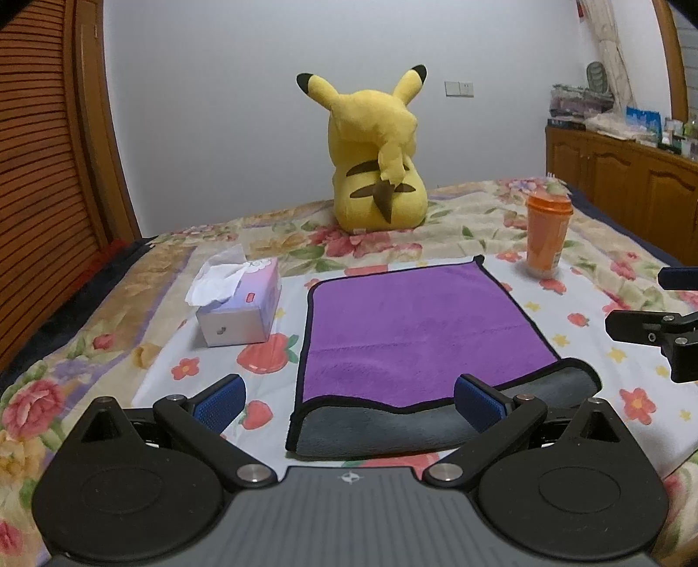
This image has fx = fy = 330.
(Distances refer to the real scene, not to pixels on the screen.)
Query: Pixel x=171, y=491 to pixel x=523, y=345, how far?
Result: 38.4 cm
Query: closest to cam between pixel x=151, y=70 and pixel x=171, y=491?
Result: Pixel x=171, y=491
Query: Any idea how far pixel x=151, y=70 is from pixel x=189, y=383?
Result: 187.0 cm
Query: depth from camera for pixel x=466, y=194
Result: 95.6 cm
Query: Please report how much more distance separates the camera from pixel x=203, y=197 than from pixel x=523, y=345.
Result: 129.8 cm
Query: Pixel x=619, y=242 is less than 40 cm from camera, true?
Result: No
